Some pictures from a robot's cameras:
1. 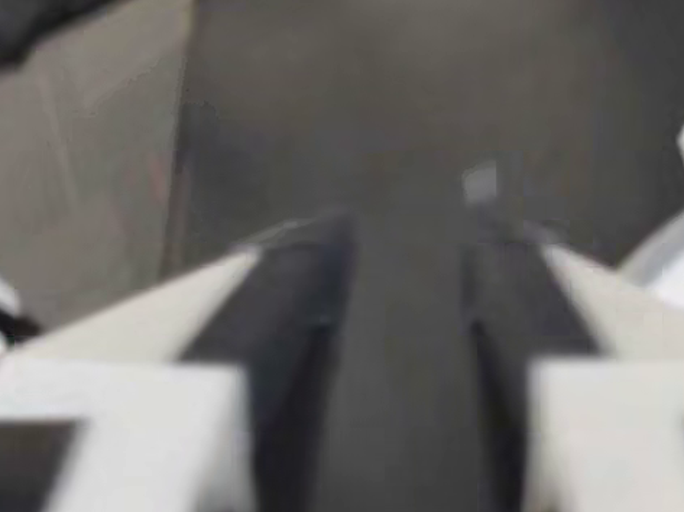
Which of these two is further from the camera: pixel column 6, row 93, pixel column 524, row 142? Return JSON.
{"answer": "pixel column 6, row 93"}
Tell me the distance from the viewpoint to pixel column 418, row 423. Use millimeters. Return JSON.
{"answer_mm": 419}
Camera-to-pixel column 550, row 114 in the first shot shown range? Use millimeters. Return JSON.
{"answer_mm": 479}
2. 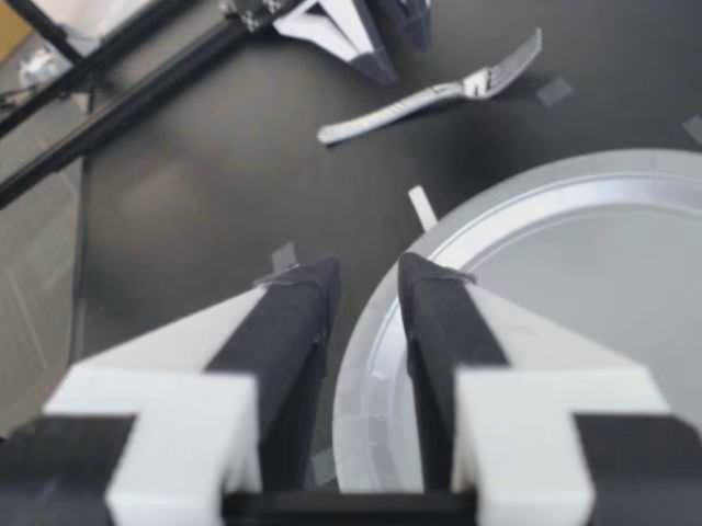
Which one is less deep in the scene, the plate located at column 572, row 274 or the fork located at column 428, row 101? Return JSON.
{"answer": "plate"}
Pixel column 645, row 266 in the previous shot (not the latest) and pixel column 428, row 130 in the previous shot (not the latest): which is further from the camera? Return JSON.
{"answer": "pixel column 428, row 130 in the previous shot (not the latest)"}
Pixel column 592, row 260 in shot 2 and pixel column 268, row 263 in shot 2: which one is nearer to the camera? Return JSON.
{"answer": "pixel column 592, row 260 in shot 2"}
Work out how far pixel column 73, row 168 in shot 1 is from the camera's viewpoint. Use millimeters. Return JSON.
{"answer_mm": 712}
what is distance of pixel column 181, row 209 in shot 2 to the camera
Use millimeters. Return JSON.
{"answer_mm": 608}
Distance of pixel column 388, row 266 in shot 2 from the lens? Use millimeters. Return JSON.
{"answer_mm": 439}
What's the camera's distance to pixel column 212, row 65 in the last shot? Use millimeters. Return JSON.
{"answer_mm": 730}
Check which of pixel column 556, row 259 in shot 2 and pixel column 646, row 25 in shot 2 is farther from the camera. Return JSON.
{"answer": "pixel column 646, row 25 in shot 2"}
